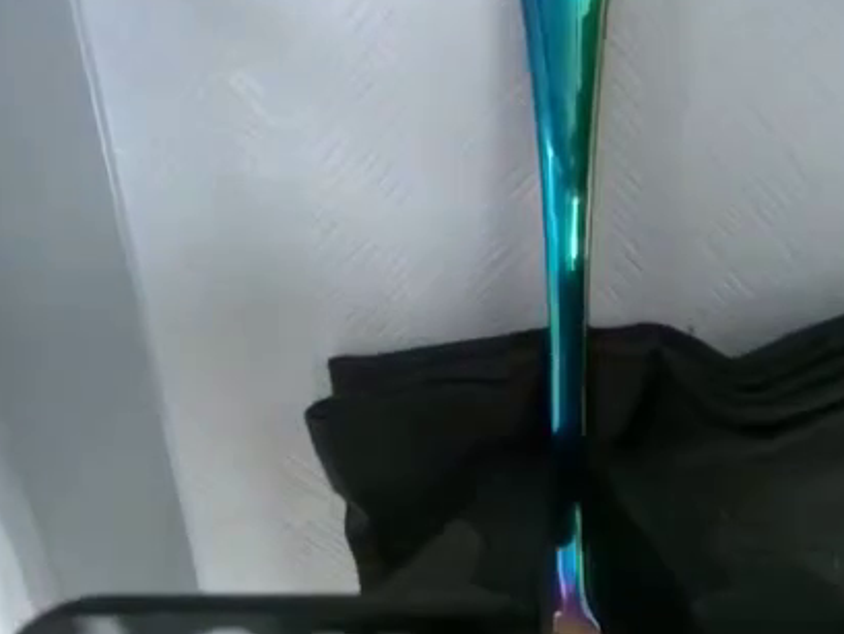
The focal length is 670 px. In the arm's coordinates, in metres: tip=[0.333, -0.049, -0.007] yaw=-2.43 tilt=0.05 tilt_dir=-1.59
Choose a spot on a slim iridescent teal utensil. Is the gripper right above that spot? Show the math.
Slim iridescent teal utensil: pixel (562, 283)
Where the gripper would land: (571, 443)
Error right in the picture ~ -0.002 m
Error up in the picture ~ 0.028 m
Picture right, in the arm's axes = (cos(yaw), sin(yaw)) = (cos(-2.43), sin(-2.43)) = (-0.757, -0.653)
Picture up, in the arm's axes = (-sin(yaw), cos(yaw)) = (0.653, -0.757)
Move = error right * picture right + error up * picture up = -0.002 * (-0.757, -0.653) + 0.028 * (0.653, -0.757) = (0.020, -0.020) m
Goal = tip + move = (0.333, -0.049) + (0.020, -0.020) = (0.353, -0.069) m
Distance to move = sqrt(0.020**2 + (-0.020)**2) = 0.028 m
Lined up (within 0.02 m)? 0.028 >= 0.02, so no
